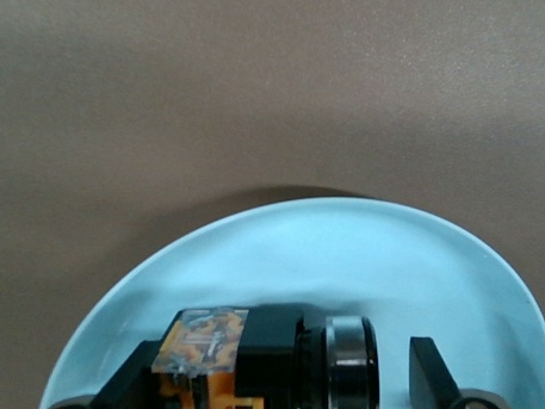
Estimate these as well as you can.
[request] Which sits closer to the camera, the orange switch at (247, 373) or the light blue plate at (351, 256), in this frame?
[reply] the orange switch
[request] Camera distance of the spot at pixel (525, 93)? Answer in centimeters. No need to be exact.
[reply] 16 centimeters
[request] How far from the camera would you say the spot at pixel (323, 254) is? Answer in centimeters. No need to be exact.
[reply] 16 centimeters
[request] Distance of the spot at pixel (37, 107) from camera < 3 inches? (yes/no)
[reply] no
